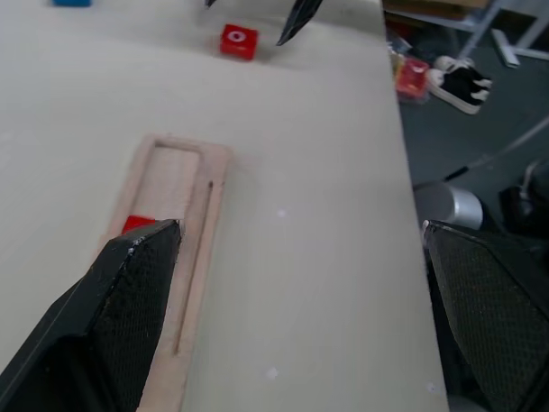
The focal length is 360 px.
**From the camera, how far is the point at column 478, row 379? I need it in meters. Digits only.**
0.078

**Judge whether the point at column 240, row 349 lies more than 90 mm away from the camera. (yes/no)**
yes

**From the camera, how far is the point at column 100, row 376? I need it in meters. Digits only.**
0.060

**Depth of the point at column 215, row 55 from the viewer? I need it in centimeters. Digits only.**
29.8

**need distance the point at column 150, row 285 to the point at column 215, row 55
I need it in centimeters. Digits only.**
26.4

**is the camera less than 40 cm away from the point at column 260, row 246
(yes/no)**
yes

